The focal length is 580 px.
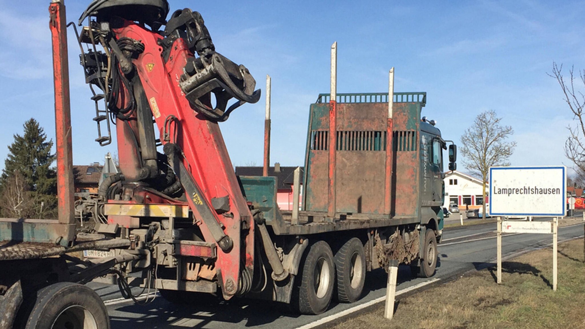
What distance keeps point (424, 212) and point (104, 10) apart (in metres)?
7.90

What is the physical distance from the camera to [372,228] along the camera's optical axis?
10.4 metres

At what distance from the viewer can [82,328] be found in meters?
4.98

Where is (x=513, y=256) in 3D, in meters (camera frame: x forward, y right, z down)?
(17.58, 6.67, 2.77)

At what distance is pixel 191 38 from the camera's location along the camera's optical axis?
7234 mm

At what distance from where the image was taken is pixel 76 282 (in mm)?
5371

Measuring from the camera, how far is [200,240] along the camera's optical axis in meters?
7.10

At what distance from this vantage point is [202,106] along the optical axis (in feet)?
23.2

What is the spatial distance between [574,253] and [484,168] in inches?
1111

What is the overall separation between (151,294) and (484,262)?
9.66 m

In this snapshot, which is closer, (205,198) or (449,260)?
(205,198)

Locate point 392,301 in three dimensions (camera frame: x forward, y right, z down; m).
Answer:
(7.97, 1.37, 1.88)

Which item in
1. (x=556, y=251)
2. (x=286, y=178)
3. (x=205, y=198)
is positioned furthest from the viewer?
(x=286, y=178)

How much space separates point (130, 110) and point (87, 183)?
139ft

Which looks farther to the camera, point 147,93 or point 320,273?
point 320,273

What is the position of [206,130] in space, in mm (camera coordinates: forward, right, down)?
(7047, -1046, -417)

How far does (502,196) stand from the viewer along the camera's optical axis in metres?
11.8

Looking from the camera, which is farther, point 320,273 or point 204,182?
point 320,273

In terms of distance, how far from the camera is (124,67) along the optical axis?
7.22 metres

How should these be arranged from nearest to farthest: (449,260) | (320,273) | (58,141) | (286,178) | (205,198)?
(58,141)
(205,198)
(320,273)
(449,260)
(286,178)

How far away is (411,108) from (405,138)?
2.05 ft

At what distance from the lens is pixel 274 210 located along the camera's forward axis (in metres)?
7.29

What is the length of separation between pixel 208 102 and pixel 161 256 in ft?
6.40
